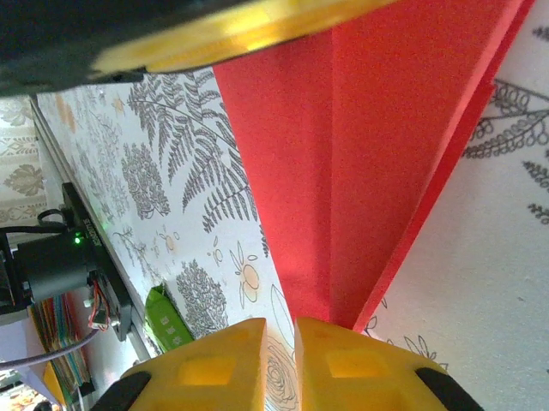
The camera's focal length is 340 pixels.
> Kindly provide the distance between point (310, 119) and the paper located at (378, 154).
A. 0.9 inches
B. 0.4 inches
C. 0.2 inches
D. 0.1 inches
A.
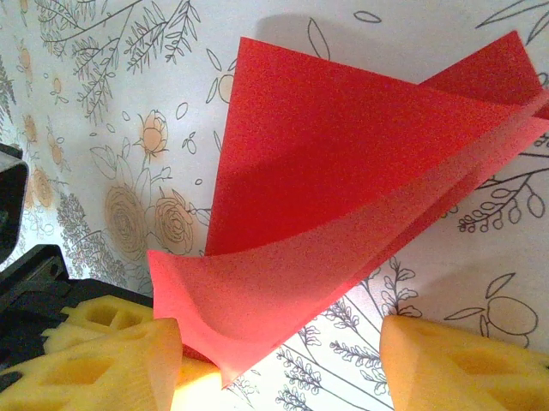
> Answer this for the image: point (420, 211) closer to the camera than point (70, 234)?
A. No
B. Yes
B.
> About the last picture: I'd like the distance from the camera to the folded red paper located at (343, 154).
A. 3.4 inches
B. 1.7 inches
A.
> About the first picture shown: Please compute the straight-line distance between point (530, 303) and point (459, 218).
0.8 inches
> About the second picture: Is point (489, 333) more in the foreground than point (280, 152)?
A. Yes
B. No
A.
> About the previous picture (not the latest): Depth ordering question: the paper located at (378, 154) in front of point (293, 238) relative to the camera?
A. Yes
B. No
A.
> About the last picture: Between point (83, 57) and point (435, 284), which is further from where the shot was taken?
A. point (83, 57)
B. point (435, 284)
A.
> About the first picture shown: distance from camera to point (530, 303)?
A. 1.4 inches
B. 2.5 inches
B.
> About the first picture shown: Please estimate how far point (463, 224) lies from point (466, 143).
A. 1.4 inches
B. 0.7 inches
B.
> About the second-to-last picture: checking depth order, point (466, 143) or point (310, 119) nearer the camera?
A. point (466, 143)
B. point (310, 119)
A.
